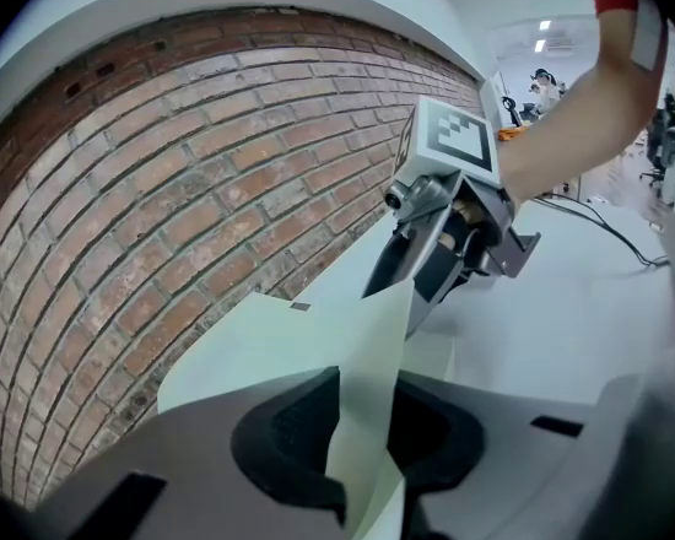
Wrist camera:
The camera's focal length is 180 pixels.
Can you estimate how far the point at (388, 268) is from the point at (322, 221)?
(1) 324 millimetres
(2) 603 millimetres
(1)
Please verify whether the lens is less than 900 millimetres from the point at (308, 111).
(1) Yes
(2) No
(1)
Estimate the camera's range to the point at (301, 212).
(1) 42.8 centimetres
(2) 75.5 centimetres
(1)
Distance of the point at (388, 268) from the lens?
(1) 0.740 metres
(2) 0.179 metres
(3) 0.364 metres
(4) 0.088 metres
(2)
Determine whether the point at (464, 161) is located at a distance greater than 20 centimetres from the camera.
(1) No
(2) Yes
(1)
